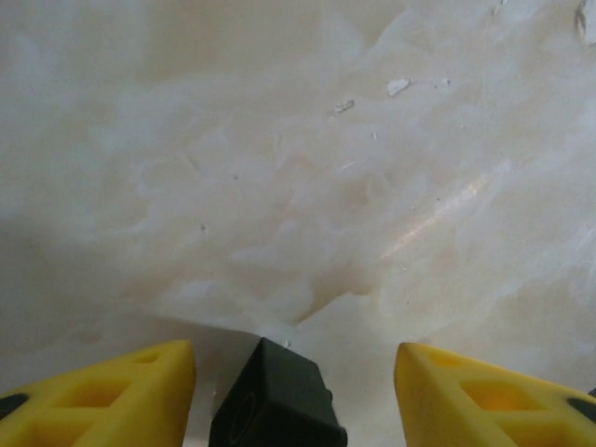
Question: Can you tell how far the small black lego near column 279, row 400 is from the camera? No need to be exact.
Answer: 80 mm.

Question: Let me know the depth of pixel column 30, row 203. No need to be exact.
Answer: 95 mm.

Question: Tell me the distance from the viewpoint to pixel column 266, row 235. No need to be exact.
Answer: 103 mm.

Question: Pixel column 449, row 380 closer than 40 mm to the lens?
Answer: No.

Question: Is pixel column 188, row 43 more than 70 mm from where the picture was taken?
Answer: Yes.

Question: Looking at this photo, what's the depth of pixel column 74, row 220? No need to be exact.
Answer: 97 mm.

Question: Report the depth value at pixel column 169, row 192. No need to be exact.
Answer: 99 mm.

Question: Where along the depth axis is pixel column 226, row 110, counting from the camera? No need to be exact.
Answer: 97 mm.

